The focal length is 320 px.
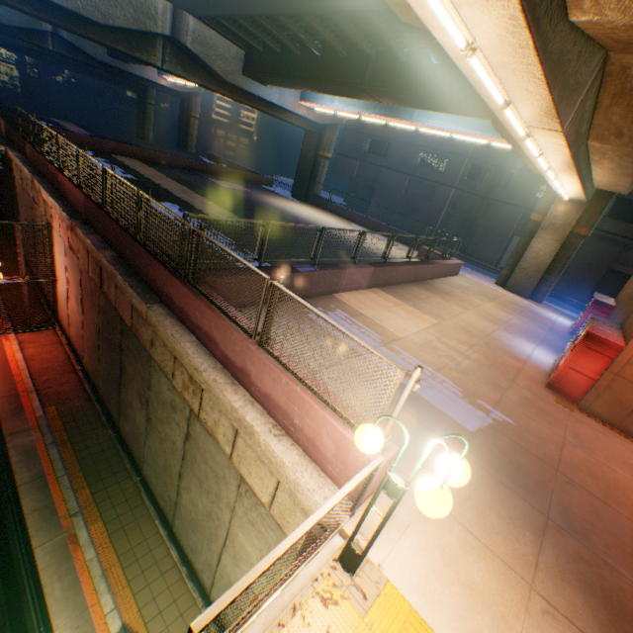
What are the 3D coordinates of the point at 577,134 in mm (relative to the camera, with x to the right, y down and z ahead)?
(7096, -4968, 8617)

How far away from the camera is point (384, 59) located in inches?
580

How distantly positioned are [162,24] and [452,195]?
92.2 ft

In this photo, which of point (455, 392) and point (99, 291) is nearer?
point (455, 392)

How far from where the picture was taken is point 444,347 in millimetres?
10016

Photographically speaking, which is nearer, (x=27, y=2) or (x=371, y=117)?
(x=27, y=2)

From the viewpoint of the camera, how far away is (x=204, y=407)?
6410mm

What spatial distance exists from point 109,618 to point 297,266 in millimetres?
9703

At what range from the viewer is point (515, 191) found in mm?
29578

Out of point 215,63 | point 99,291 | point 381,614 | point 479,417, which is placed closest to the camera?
point 381,614

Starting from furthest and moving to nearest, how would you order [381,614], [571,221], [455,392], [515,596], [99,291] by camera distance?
[571,221] > [99,291] > [455,392] > [515,596] > [381,614]

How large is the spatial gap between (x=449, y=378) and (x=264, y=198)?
23.6 m

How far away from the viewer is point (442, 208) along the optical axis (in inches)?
1342

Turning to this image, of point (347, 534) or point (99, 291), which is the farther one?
point (99, 291)

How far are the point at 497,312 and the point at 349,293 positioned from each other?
8.61 metres

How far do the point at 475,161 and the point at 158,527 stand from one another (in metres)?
37.7

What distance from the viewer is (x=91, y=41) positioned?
675 inches

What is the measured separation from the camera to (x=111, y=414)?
11422 mm

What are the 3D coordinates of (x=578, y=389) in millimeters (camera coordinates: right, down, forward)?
(7465, 2074, 9031)

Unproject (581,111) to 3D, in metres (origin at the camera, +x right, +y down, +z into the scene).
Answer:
(6.50, -5.04, 7.77)

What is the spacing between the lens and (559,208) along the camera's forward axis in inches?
744

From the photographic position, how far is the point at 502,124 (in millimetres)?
8414

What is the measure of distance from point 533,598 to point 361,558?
2438mm
